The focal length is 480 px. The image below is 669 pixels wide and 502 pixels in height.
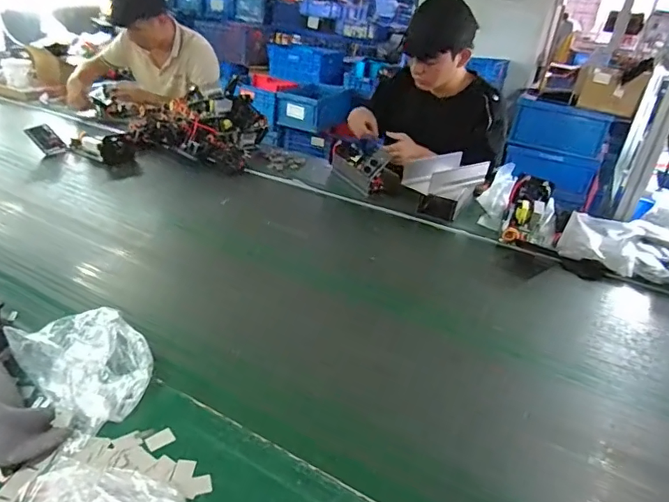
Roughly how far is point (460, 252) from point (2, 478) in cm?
112.5

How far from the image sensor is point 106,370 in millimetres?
622

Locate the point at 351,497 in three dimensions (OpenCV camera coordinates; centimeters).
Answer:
(1.9, 28.6, 55.3)

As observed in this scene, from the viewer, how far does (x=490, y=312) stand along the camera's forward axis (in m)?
1.321

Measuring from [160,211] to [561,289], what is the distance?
3.581 ft

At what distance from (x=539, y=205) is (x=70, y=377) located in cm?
114.9

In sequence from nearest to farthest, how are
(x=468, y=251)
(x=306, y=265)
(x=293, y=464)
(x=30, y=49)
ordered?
(x=293, y=464) → (x=468, y=251) → (x=306, y=265) → (x=30, y=49)

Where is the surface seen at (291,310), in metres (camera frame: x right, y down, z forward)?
(-0.135, 0.187, 1.484)

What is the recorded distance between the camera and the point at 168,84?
2.052 meters

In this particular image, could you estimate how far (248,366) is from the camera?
1.468 metres

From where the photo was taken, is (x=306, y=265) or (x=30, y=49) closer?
(x=306, y=265)

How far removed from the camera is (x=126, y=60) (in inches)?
79.47

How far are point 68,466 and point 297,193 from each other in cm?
100.9

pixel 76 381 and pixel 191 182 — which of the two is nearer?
pixel 76 381

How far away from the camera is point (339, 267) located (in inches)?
58.16

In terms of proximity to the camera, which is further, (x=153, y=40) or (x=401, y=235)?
(x=153, y=40)

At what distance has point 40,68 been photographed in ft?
7.771

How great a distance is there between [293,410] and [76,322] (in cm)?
90.9

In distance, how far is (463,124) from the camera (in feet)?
5.070

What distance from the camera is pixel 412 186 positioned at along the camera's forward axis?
1302mm

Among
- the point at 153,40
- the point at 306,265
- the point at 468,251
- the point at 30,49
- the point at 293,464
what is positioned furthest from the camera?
the point at 30,49

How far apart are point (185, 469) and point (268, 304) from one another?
3.029ft

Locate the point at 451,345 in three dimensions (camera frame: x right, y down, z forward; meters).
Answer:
(0.332, 0.271, 1.378)
